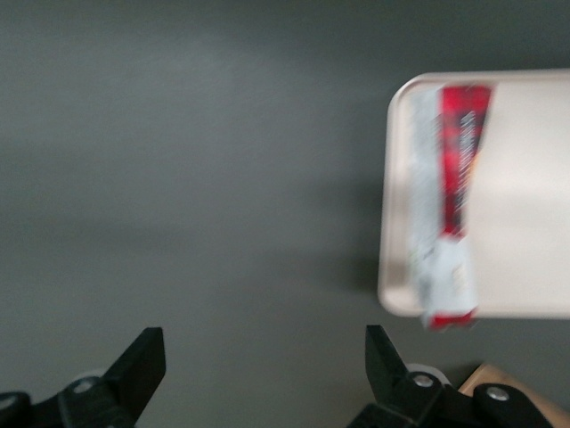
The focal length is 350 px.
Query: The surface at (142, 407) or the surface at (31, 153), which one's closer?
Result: the surface at (142, 407)
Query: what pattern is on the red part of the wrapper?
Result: Dark checks, like plaid
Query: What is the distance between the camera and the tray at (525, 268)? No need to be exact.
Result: 39 cm
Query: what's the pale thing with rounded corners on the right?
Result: It looks like a shallow tray.
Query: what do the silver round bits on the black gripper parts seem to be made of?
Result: They look like metal screws.
